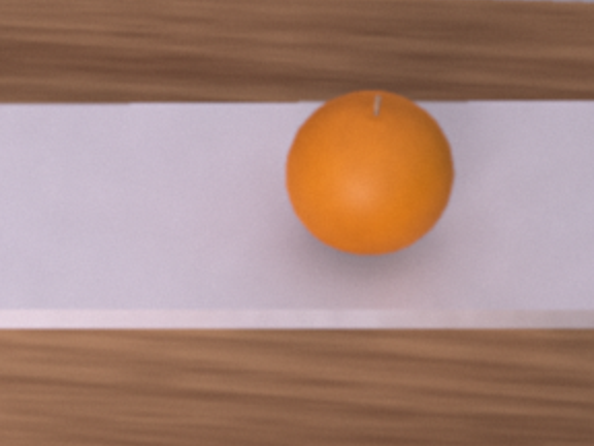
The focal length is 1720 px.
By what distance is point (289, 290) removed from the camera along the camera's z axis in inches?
32.91

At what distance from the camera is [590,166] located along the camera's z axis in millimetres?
913

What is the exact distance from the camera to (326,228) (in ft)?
2.696

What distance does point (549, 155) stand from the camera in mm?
917

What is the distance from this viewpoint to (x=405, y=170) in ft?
2.649

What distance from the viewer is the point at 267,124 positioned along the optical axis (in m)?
0.923

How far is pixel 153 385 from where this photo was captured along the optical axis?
0.804 metres
